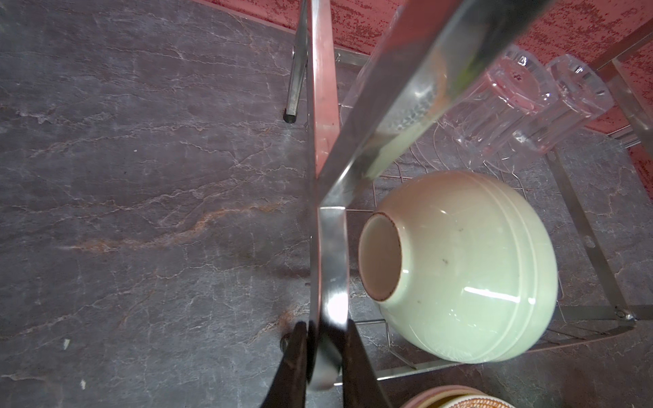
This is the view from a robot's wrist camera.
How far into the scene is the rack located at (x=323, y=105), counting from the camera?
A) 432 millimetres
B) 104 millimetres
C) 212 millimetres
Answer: B) 104 millimetres
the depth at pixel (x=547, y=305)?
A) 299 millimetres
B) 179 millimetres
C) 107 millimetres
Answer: C) 107 millimetres
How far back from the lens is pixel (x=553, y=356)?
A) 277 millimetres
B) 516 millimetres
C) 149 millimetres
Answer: A) 277 millimetres
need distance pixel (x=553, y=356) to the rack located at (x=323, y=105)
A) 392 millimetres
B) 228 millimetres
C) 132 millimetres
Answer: A) 392 millimetres
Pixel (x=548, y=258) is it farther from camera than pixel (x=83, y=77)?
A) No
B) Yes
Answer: A) No
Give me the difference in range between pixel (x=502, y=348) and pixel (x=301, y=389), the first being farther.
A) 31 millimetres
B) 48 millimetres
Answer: B) 48 millimetres
